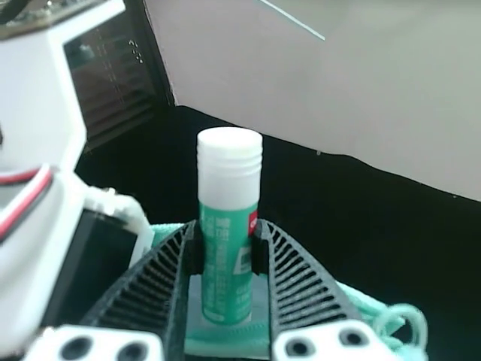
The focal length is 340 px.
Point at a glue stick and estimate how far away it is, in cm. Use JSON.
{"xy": [229, 150], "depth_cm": 10.9}
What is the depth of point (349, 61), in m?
0.435
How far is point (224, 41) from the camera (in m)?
0.528
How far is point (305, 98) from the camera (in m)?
0.506
